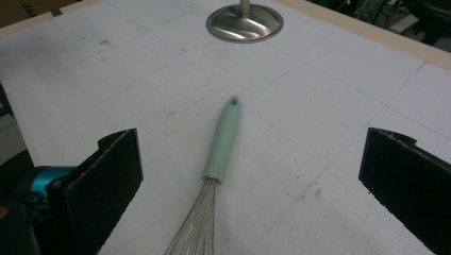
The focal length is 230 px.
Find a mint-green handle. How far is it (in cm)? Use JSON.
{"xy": [229, 119], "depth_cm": 27.3}
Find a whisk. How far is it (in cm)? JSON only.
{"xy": [191, 242], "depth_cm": 20.6}
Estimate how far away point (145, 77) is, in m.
0.358
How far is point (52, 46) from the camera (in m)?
0.430
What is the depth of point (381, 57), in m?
0.358
